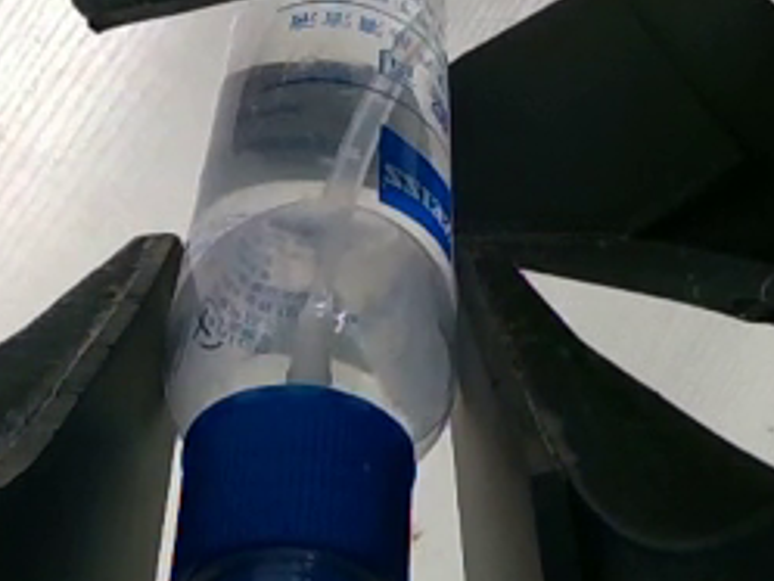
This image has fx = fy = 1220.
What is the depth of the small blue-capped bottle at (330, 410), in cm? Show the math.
Actual size ≈ 2.9 cm
Edge pixels: (175, 410), (449, 410)
Size in pixels = 449 - 175 = 274 px
Distance from the camera = focal length × actual size / size in pixels = 1220 × 2.9 / 274 = 12.9 cm
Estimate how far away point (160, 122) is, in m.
0.415
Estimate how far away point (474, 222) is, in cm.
16.6
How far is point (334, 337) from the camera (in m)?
0.121
